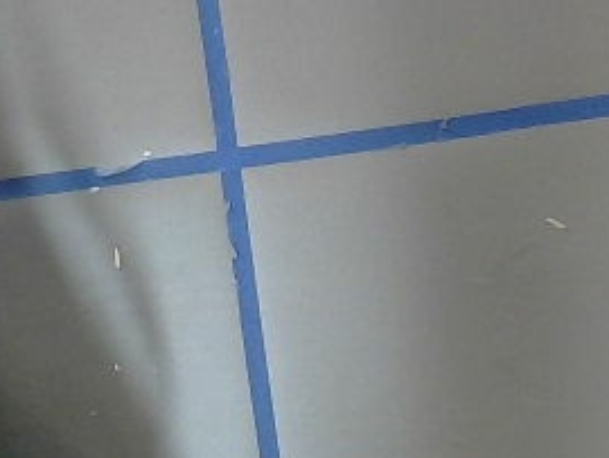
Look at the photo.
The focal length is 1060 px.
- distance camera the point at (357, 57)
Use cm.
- roughly 48.1 centimetres
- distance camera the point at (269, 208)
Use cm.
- roughly 49.3 centimetres
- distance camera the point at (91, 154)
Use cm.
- roughly 49.5 centimetres
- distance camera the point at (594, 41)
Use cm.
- roughly 47.4 centimetres
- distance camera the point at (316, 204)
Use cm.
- roughly 49.1 centimetres
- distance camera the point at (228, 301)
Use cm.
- roughly 50.1 centimetres
